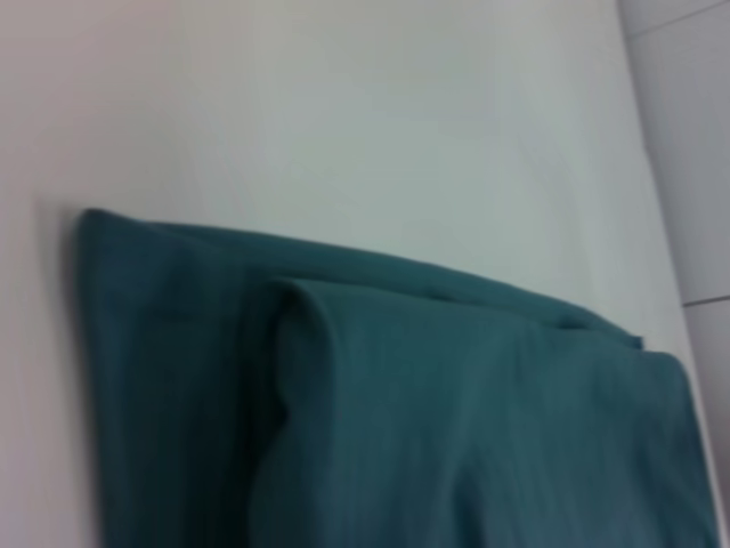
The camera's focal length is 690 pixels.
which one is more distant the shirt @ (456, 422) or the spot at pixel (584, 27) Looks like the spot at pixel (584, 27).
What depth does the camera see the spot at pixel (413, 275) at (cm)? That's 27.2 cm.
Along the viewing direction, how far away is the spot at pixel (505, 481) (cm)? Roughly 28.8 cm.
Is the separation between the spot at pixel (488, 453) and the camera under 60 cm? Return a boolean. true
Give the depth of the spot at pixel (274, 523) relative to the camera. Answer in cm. It's 18.0 cm away.
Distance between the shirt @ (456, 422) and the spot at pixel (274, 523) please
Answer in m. It comes to 0.100 m.
